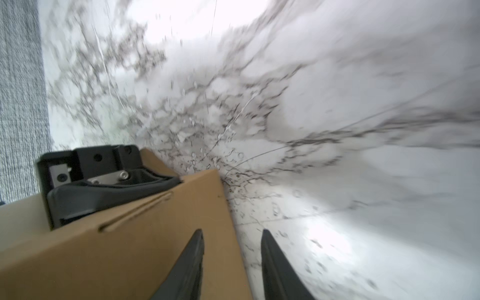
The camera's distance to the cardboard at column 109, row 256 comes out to 7.3 cm.
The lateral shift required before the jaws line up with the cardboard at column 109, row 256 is 5.4 cm to the left.
